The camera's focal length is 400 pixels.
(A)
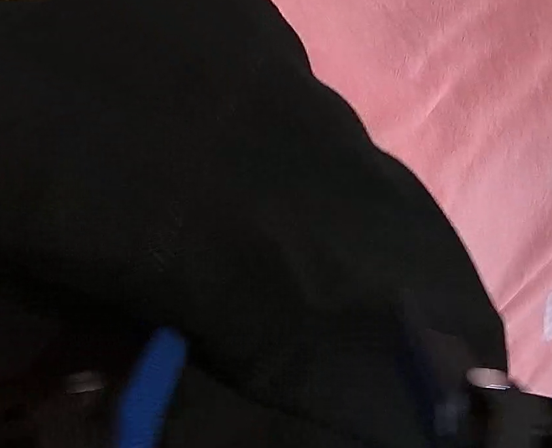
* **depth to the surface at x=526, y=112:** 35.0 centimeters
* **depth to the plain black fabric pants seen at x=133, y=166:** 12.7 centimeters
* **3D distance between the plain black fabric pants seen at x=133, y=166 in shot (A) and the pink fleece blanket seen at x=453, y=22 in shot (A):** 30.9 centimeters
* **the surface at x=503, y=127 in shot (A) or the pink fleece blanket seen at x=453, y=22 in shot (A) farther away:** The surface at x=503, y=127 in shot (A)
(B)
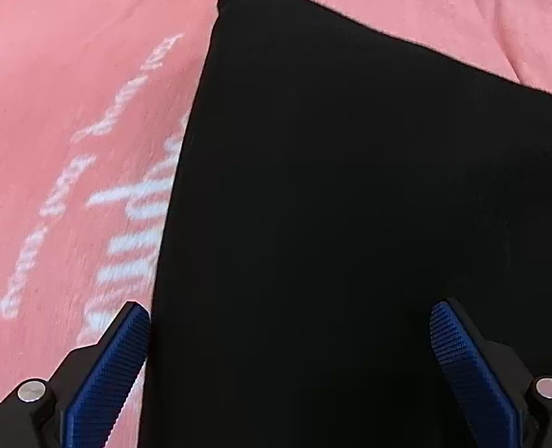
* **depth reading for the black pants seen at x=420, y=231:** 12.3 centimeters
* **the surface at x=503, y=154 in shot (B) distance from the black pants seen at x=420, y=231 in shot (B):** 5.1 centimeters
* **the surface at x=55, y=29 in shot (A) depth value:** 11.0 centimeters
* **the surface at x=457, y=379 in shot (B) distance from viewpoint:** 8.7 centimeters
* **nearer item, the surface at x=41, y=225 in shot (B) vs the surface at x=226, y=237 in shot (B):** The surface at x=226, y=237 in shot (B)
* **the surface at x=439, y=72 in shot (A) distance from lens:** 31.1 centimeters
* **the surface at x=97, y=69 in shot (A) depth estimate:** 12.0 centimeters
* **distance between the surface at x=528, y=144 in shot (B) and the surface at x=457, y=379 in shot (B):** 10.4 centimeters
